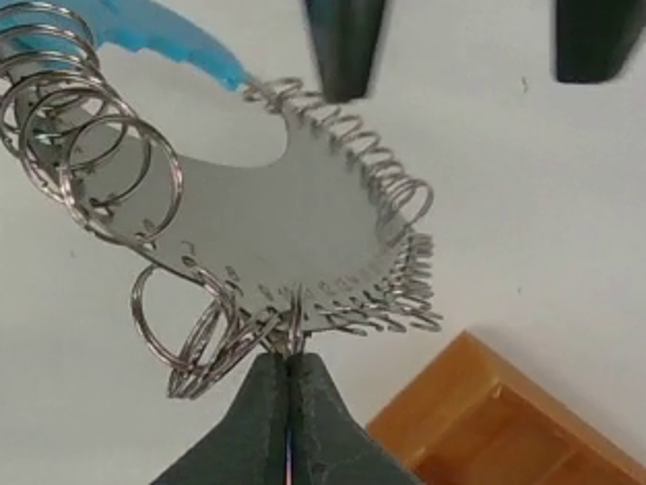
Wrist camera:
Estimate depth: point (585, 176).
45.4 centimeters
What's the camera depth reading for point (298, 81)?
38.3 centimeters
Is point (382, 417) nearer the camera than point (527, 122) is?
Nope
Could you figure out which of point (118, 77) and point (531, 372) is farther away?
Point (531, 372)
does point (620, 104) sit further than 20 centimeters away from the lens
Yep
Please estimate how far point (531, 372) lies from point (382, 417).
10.1 centimeters
